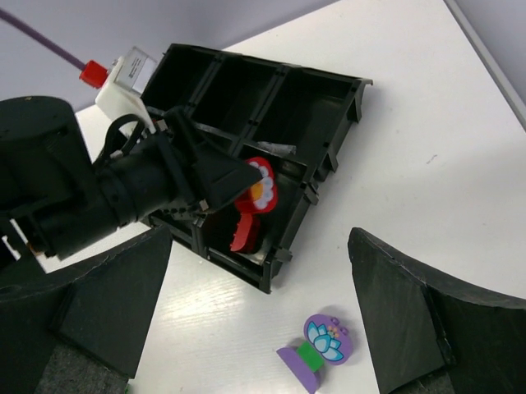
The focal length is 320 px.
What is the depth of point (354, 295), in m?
0.422
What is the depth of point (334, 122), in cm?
42.7
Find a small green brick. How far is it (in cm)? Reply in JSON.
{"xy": [306, 350], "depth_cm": 39.1}
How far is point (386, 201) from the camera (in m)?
0.450
